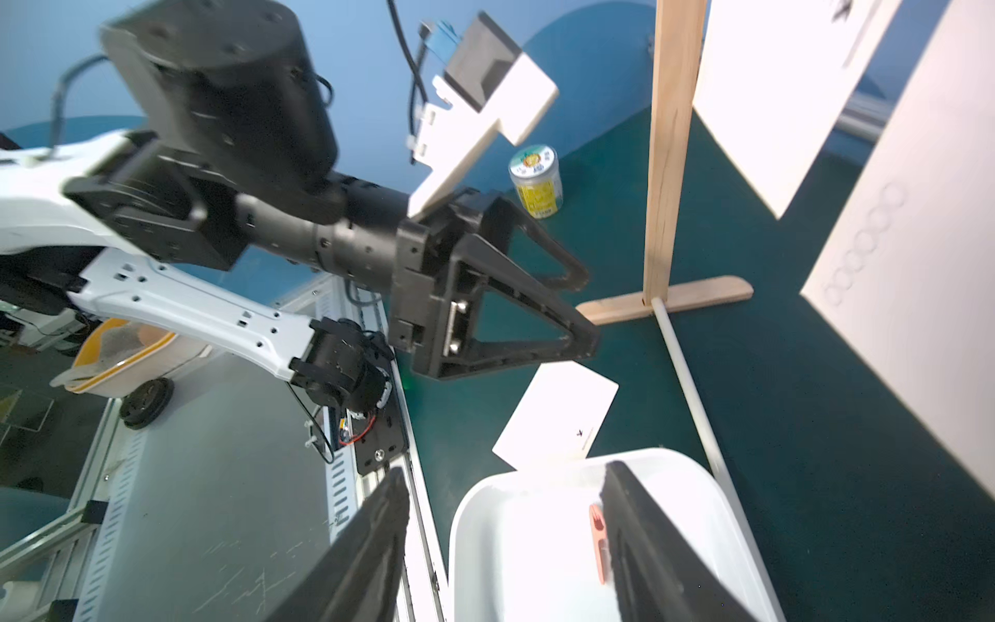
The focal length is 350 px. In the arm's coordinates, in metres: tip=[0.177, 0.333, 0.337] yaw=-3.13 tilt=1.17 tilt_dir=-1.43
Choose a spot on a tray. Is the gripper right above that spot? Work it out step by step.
Tray: pixel (700, 476)
Spot straight below the gripper: (593, 569)
Gap right in the image ≈ 0.107 m
Gap up in the image ≈ 0.059 m
Image right, in the arm's axes = (cos(yaw), sin(yaw)) = (cos(-3.13), sin(-3.13)) = (-1.000, -0.012)
Image up, in the arm's axes = (-sin(yaw), cos(yaw)) = (0.012, -1.000)
Move = gap right · image right + gap up · image up = 0.107 · (-1.000, -0.012) + 0.059 · (0.012, -1.000) = (-0.106, -0.060) m
Target = tip + move = (0.177, 0.333) + (-0.106, -0.060) = (0.071, 0.273) m
Distance to move = √((-0.106)² + (-0.060)²) = 0.122 m
Lined up (within 0.02 m)? 0.122 ≥ 0.02, so no
